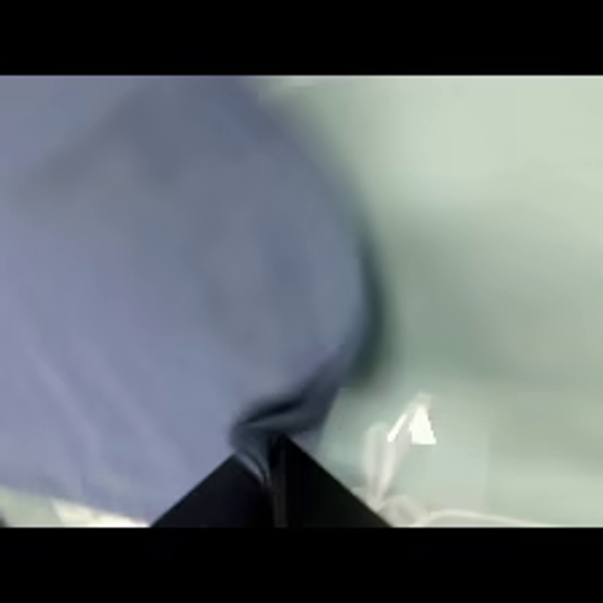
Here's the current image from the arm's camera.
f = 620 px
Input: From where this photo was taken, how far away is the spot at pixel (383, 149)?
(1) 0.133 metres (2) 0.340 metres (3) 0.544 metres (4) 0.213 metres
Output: (1) 0.133 metres
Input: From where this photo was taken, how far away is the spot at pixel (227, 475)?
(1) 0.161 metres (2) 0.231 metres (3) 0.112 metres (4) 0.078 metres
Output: (1) 0.161 metres
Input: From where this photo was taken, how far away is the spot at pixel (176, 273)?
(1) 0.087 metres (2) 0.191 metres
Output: (2) 0.191 metres
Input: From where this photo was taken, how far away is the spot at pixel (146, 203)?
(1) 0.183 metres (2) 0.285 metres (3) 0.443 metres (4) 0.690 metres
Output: (1) 0.183 metres
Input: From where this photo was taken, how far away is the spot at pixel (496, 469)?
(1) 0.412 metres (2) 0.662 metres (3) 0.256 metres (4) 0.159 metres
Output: (4) 0.159 metres
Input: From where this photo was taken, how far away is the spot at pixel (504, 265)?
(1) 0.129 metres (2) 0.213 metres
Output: (1) 0.129 metres
